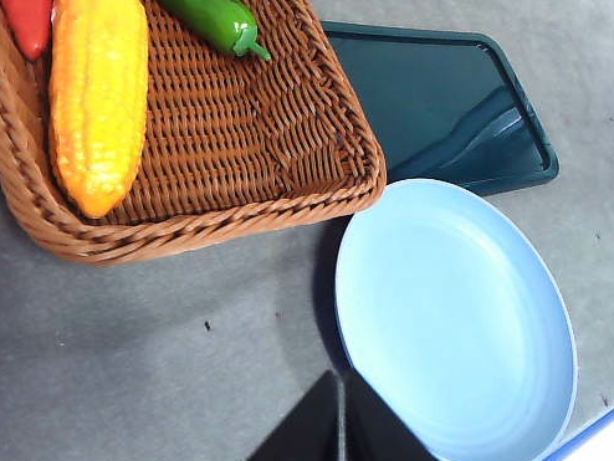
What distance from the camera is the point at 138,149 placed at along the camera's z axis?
281 mm

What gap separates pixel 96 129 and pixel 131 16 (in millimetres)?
72

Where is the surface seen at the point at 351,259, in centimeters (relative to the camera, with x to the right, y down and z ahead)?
(2.8, 1.8, 36.1)

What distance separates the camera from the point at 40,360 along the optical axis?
267 millimetres

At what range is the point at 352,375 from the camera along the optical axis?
0.121 metres

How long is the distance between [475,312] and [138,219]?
0.795ft

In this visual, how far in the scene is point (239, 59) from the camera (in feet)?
1.259

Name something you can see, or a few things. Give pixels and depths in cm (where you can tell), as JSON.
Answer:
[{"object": "green pepper", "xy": [198, 1], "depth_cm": 35.6}, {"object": "corn", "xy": [98, 86], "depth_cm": 27.5}, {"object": "wicker basket", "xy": [310, 188]}, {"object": "plate", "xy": [458, 324], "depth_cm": 39.0}]

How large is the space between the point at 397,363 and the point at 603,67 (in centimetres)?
54.0

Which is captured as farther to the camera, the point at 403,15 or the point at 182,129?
the point at 403,15

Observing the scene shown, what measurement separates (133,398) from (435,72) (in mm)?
379

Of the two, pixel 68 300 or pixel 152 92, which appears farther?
pixel 152 92

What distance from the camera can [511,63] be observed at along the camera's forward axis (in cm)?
58.5

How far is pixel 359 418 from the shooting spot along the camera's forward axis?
0.096 metres

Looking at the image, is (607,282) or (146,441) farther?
(607,282)

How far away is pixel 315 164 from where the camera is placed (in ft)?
1.152

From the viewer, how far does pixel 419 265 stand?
39.8 cm

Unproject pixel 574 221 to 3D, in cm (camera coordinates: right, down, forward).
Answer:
(25.1, -0.8, 51.7)
